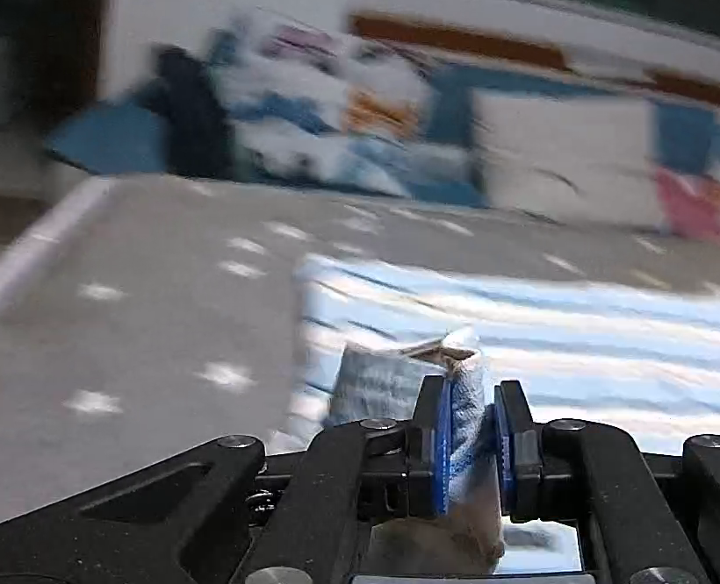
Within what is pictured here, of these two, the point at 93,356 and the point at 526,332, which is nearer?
the point at 93,356

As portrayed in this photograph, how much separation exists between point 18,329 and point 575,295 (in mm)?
405

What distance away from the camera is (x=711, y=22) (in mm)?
2653

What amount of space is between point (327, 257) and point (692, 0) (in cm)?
294.6

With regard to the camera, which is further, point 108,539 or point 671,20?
point 671,20

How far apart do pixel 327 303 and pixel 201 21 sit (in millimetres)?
1853

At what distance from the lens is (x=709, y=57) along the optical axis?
8.515 feet

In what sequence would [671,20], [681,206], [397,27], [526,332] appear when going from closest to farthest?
[526,332]
[681,206]
[397,27]
[671,20]

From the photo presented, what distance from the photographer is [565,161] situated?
187.7 cm

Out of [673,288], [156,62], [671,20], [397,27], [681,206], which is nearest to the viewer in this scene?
[673,288]

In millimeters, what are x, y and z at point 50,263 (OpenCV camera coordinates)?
(-235, -17, 456)

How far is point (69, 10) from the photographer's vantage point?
10.948 feet

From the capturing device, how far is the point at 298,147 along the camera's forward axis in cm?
177.7

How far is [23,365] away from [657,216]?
6.233ft

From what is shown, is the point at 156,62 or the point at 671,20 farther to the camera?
the point at 671,20

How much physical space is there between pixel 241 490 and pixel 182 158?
145.8cm

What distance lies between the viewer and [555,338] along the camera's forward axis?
0.43 metres

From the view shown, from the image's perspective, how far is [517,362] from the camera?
399mm

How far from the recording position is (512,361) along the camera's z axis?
39.8 cm

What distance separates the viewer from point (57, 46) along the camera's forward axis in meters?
3.42

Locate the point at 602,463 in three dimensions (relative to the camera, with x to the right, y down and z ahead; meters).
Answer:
(0.036, 0.027, 0.093)

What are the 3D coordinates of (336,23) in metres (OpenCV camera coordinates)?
(-0.096, -0.864, 2.007)

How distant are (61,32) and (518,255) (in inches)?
146.02
